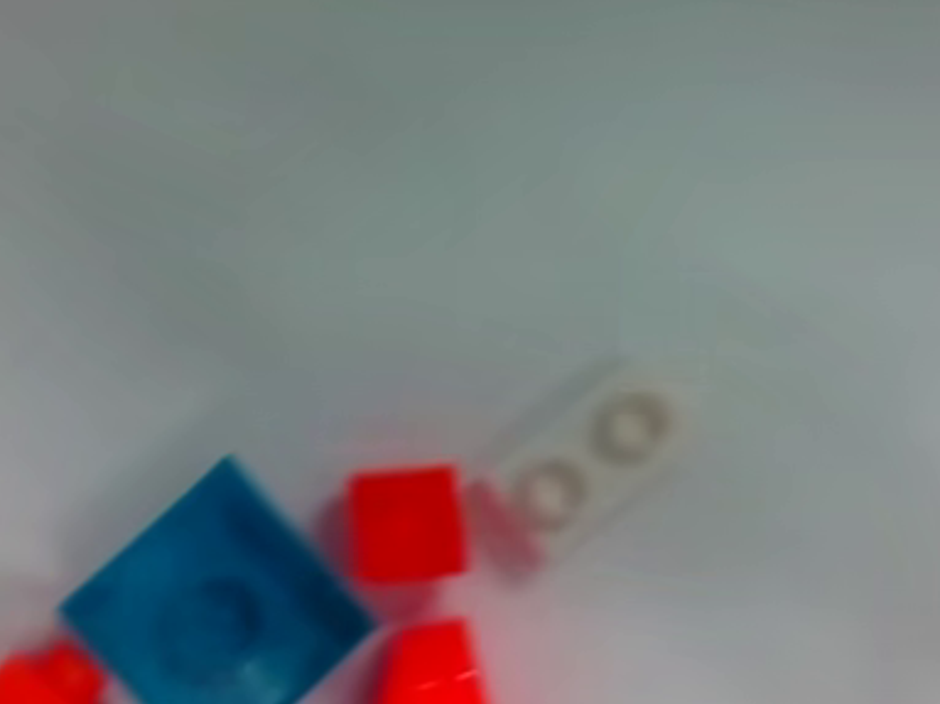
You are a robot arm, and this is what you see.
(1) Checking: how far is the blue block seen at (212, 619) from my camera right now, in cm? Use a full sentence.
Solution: In this image, the depth of the blue block seen at (212, 619) is roughly 20.6 centimetres.
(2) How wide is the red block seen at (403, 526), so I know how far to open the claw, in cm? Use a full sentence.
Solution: In reality, the red block seen at (403, 526) is 1.7 centimetres wide.
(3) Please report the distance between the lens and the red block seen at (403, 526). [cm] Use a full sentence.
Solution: Along the camera's viewing axis, the red block seen at (403, 526) is 20.9 centimetres out.
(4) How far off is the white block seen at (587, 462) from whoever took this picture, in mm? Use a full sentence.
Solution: The white block seen at (587, 462) lies at roughly 215 millimetres from the camera.
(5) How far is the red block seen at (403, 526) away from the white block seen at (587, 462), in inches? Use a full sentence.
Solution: Going straight from the red block seen at (403, 526) to the white block seen at (587, 462) covers 1.1 inches.
